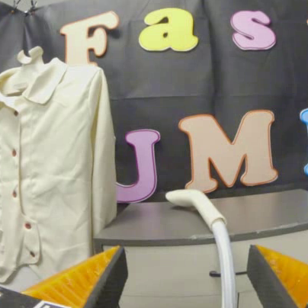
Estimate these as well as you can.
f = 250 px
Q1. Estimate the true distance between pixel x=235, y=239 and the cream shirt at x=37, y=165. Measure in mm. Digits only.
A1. 424

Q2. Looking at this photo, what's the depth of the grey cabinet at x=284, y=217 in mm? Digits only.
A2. 428

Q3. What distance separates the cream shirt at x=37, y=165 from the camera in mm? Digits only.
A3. 487

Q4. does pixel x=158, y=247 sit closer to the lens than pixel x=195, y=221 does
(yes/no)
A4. Yes

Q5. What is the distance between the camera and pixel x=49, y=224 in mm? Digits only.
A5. 467

